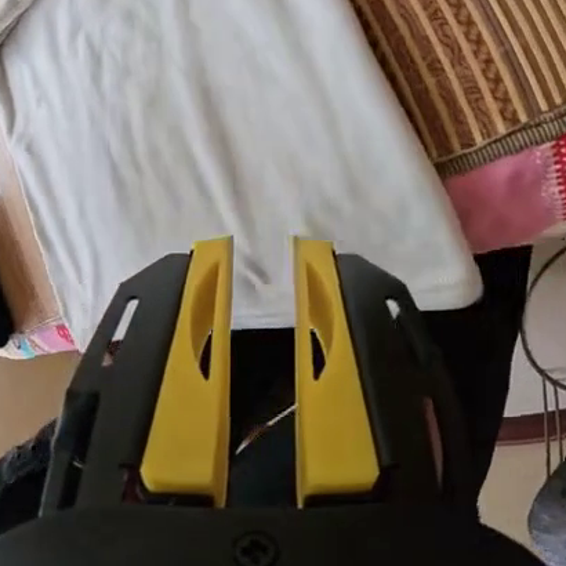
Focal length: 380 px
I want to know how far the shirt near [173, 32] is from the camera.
28.5 centimeters

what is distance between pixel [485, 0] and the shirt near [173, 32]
25.5 centimeters

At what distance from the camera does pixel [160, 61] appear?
30.3 centimeters

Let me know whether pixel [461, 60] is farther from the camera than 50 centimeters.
no

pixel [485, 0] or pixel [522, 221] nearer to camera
pixel [485, 0]

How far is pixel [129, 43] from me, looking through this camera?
31.0 centimeters

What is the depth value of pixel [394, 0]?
20.0 centimeters

